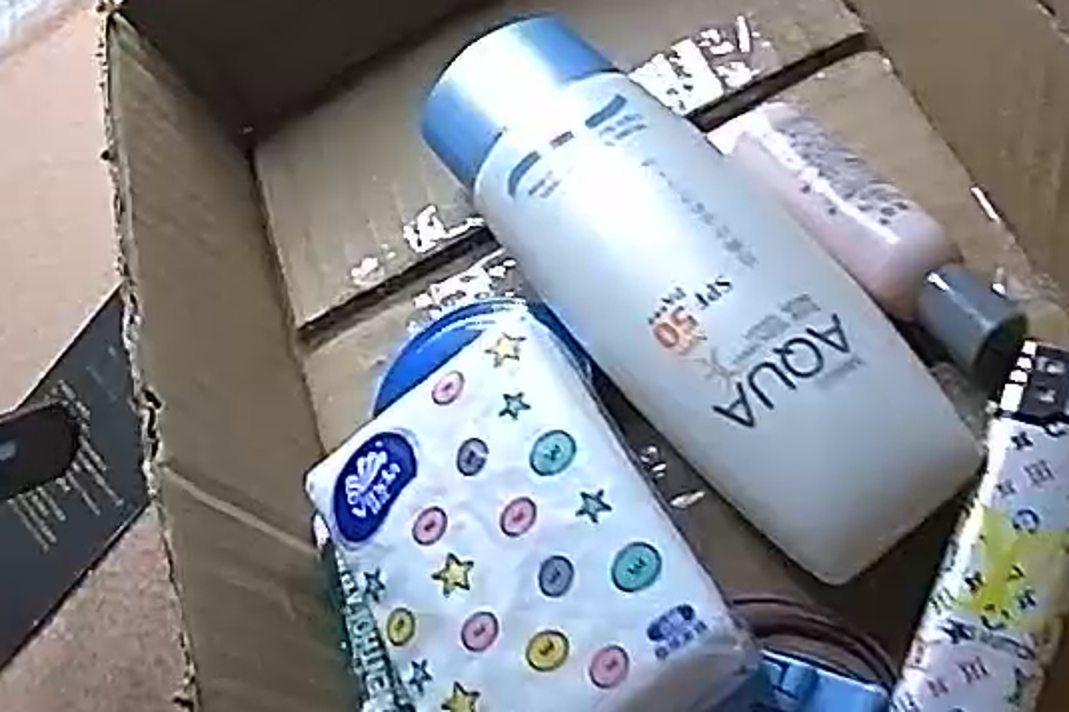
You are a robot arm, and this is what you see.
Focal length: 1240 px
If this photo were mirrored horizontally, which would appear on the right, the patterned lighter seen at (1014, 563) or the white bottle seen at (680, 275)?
The white bottle
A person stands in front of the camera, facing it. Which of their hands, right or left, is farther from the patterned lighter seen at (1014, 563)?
Right
